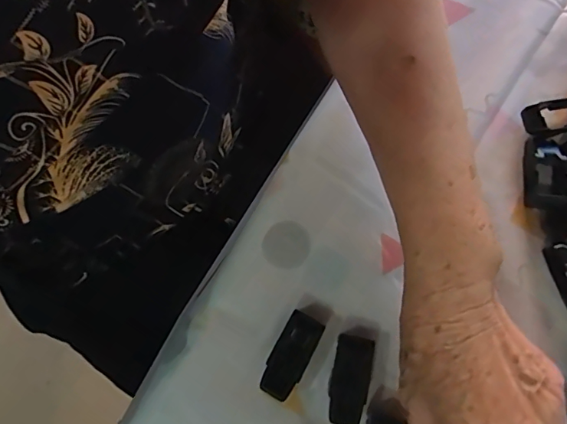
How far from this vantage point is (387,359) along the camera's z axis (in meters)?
0.297

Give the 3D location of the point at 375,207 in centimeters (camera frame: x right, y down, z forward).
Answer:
(6.4, -0.4, 31.0)

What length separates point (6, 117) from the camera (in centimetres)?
24.1

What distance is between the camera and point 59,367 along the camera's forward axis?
34.53 inches

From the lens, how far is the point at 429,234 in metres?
0.236

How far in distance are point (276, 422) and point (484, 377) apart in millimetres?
131

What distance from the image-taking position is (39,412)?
2.777 ft

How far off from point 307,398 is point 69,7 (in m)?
0.256

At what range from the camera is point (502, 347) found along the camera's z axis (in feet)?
0.760

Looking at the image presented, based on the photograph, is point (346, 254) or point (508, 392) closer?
point (508, 392)

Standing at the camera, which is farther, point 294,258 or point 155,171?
point 155,171

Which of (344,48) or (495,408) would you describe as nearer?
(495,408)

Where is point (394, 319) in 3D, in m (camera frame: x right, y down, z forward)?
(0.072, 0.069, 0.296)

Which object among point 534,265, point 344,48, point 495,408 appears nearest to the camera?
point 495,408

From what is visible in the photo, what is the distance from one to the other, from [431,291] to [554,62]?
21.7 centimetres

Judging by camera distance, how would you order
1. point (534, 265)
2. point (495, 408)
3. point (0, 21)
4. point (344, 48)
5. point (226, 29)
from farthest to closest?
1. point (226, 29)
2. point (534, 265)
3. point (344, 48)
4. point (495, 408)
5. point (0, 21)

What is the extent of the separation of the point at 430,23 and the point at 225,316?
0.719 ft

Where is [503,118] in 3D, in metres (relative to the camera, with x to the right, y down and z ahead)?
(0.161, -0.068, 0.318)

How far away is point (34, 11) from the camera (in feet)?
0.660

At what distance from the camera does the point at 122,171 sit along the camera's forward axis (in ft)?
1.008

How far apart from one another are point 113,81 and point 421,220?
0.651 ft

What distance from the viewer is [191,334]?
313 mm

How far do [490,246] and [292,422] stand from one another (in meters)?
0.161
